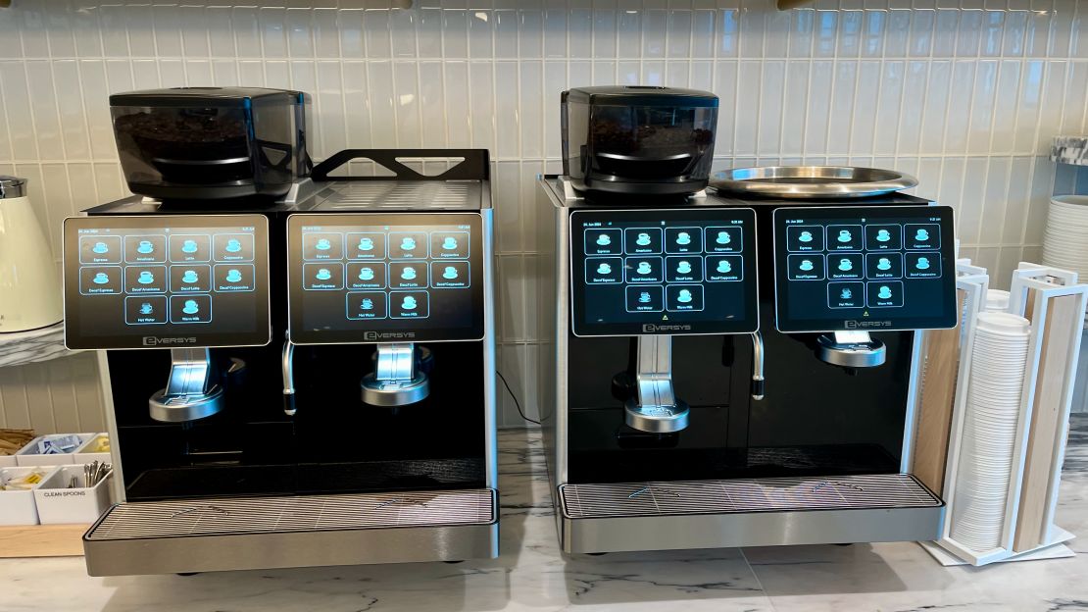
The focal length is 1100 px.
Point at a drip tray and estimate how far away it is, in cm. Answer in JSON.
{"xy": [293, 532], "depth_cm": 145.9}
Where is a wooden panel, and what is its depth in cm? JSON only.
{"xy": [1046, 418], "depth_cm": 160.3}
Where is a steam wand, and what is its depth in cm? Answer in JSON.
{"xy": [288, 375], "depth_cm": 144.9}
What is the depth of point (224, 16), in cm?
189.3
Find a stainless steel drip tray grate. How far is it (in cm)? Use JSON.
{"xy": [293, 515], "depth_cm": 149.5}
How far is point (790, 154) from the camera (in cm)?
205.2
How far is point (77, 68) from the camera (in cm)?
189.4
